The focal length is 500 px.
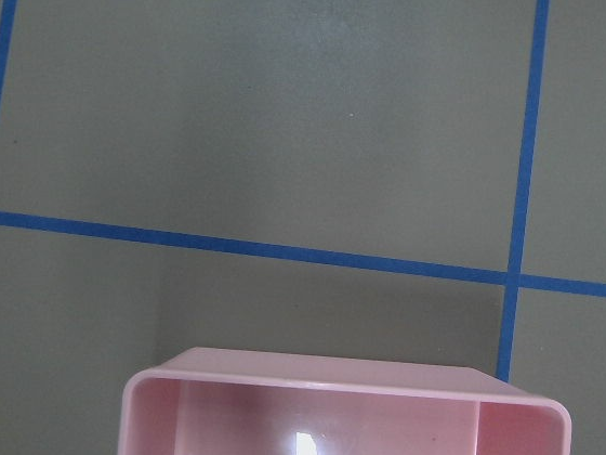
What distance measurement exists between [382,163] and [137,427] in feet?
0.795

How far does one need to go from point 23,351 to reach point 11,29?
9.43 inches

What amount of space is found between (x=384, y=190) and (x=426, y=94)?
8.0 centimetres

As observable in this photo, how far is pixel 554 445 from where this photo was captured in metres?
0.283

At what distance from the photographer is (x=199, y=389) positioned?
0.370 m

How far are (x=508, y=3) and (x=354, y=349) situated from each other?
0.292 meters

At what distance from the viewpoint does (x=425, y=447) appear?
1.225ft

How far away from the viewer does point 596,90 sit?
0.385 m

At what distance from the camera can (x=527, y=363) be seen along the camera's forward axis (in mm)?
379

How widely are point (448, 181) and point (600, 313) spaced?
15.5cm

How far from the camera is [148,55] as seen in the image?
377 millimetres

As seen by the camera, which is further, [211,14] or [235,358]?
[211,14]

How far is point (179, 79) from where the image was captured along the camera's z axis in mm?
377

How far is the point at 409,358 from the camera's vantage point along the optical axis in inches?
14.88

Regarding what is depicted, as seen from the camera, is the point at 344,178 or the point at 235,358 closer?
the point at 235,358

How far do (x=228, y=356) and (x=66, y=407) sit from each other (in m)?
0.135

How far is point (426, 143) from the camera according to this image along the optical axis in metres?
0.381

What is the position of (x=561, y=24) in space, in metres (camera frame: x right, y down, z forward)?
(0.202, -0.159, 0.386)

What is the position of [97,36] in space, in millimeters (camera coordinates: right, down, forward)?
(-154, -144, 376)

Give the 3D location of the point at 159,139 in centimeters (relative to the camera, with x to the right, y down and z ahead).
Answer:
(-10.7, -6.6, 37.6)

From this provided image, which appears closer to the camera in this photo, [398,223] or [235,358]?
[235,358]
